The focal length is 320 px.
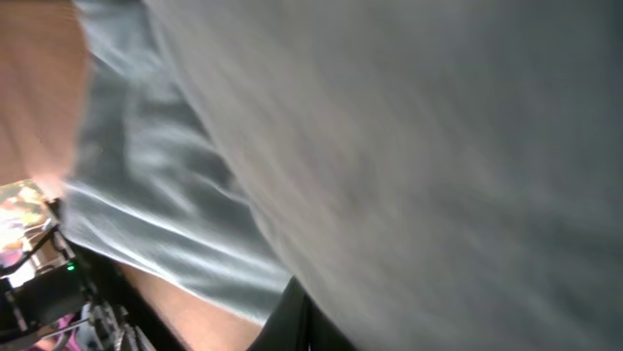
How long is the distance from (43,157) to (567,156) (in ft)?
2.17

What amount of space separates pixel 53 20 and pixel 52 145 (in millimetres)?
246

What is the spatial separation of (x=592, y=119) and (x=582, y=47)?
0.01m

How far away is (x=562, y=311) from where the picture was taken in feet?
0.23

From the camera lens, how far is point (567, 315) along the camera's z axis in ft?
0.23

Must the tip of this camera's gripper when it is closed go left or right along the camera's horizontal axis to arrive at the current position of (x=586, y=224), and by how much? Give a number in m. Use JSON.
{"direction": "right", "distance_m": 0.057}

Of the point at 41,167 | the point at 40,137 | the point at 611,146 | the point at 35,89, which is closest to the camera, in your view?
the point at 611,146

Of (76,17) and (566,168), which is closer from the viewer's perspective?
(566,168)

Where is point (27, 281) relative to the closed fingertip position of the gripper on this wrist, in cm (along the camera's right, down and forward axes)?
(-35.5, 10.0, 30.1)

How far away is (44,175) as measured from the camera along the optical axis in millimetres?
577

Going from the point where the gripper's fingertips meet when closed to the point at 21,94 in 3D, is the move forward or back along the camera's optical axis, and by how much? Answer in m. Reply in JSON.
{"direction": "forward", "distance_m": 0.357}

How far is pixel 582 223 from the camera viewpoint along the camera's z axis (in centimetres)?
6.4

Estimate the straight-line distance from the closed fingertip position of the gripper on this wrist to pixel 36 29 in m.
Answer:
0.36

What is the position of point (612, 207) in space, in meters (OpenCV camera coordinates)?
(0.060, 0.006, 0.061)

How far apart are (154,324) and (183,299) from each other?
126 millimetres

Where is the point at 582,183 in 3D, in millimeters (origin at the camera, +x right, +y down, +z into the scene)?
(55, 2, 62)

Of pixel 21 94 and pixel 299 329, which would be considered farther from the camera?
pixel 21 94

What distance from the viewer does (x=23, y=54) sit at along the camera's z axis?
356 mm

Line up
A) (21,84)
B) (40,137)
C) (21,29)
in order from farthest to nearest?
(40,137) → (21,84) → (21,29)

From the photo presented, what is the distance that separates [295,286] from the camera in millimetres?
83

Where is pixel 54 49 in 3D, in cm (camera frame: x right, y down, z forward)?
(-21.9, -10.8, 26.9)

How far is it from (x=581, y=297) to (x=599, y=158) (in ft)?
0.10

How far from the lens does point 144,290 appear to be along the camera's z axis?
0.34m

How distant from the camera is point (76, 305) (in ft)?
1.33

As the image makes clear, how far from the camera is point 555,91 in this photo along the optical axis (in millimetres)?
60

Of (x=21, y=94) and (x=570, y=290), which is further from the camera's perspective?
(x=21, y=94)
